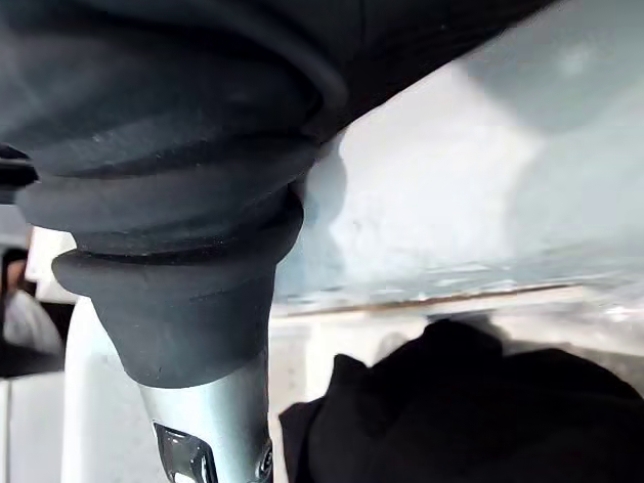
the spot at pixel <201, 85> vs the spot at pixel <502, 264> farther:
the spot at pixel <502, 264>
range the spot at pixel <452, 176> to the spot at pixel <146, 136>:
60 millimeters
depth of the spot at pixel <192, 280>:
60 millimeters
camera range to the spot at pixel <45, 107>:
36 millimeters
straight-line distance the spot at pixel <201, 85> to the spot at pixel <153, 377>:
71 millimeters
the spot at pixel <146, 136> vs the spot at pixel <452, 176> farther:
the spot at pixel <452, 176>
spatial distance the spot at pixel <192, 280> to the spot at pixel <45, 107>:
35 millimeters
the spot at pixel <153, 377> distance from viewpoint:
77 millimeters
